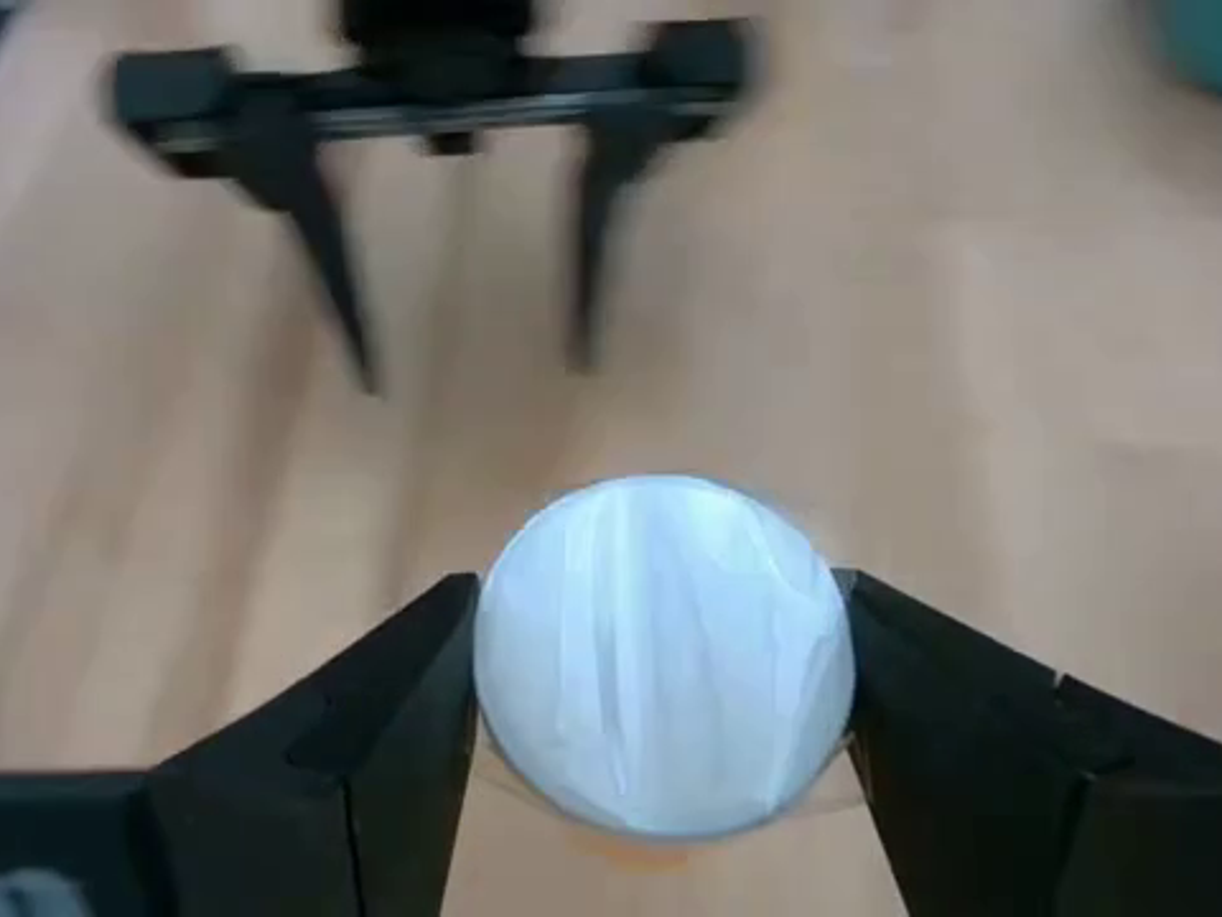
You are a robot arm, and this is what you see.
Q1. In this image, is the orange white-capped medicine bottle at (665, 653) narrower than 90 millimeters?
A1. Yep

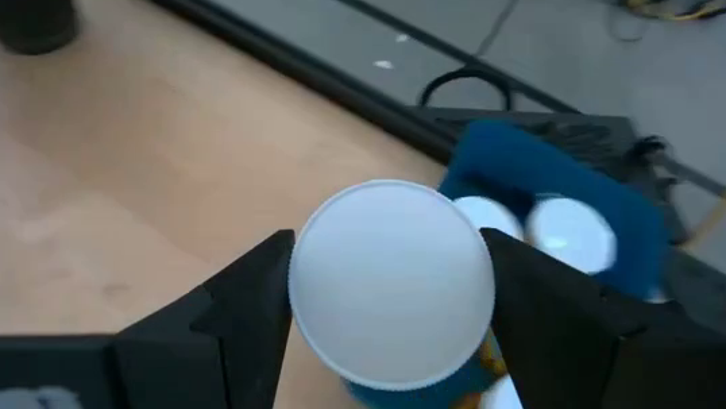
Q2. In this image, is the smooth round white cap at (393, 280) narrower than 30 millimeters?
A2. Nope

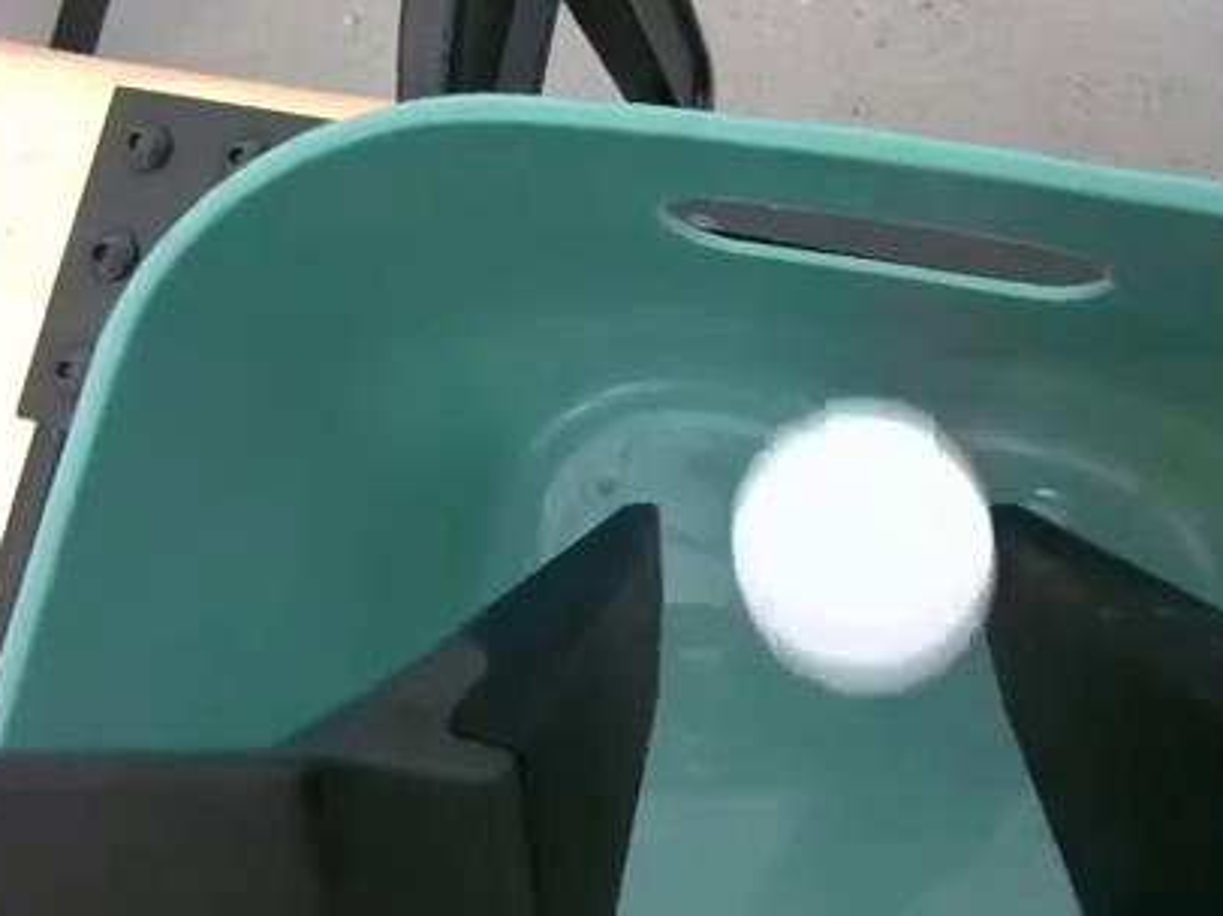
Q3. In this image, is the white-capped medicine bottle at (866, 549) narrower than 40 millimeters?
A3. Yep

